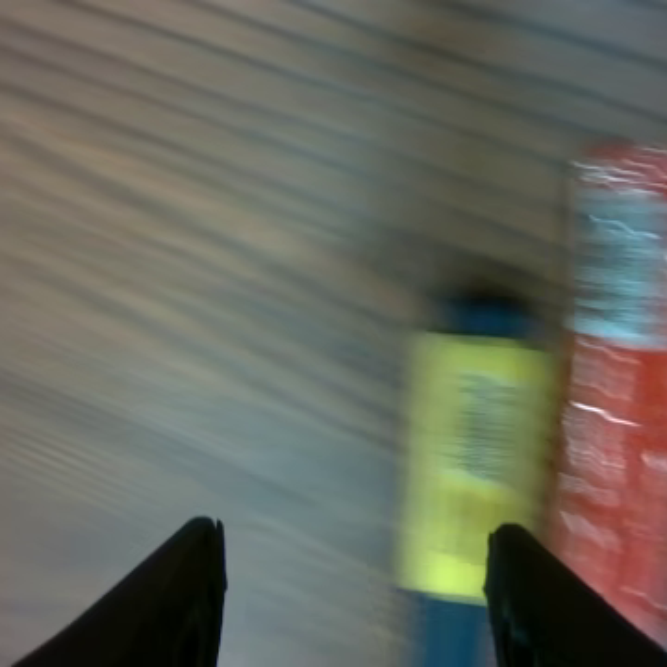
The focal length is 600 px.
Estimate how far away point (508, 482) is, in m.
0.151
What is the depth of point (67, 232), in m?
0.153
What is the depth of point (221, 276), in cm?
15.2
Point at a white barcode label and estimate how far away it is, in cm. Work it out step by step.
Location: (632, 239)
Opposite edges: (628, 347), (636, 191)
Span in pixels = sqrt((636 - 628)**2 + (347 - 191)**2) = 156 px
True span ~ 3.7 cm
Distance from the camera = focal length * true span / span in pixels = 600 * 3.7 / 156 = 14.2 cm
